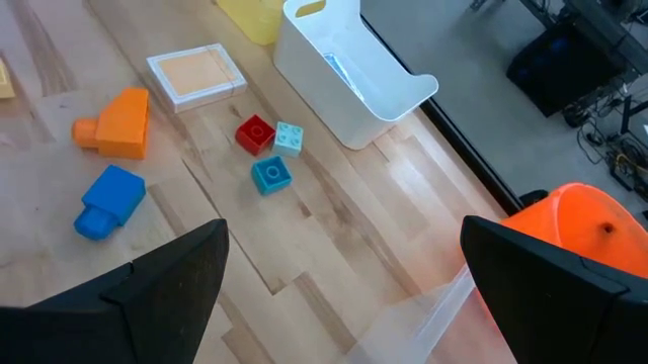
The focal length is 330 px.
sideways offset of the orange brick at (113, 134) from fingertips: Left by 20.0 centimeters.
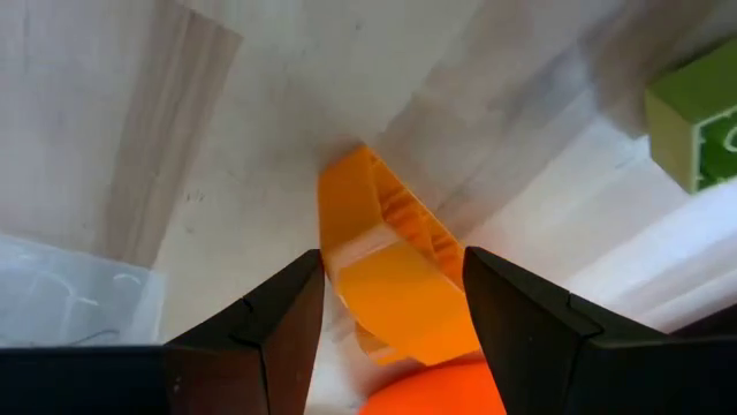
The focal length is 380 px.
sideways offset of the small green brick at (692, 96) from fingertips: Right by 7.2 centimeters.
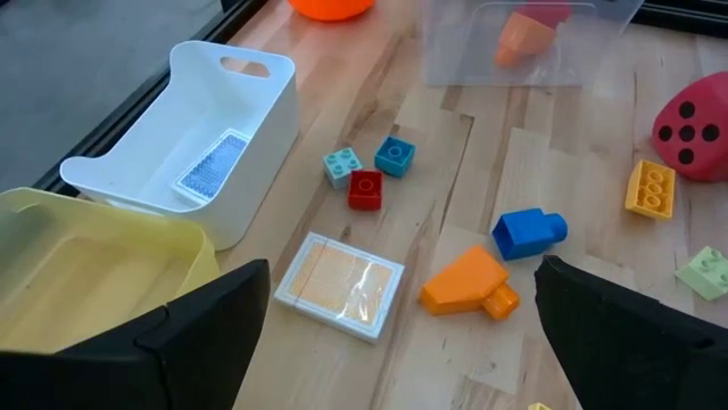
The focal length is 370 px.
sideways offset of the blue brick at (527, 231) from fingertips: Right by 12.7 centimeters.
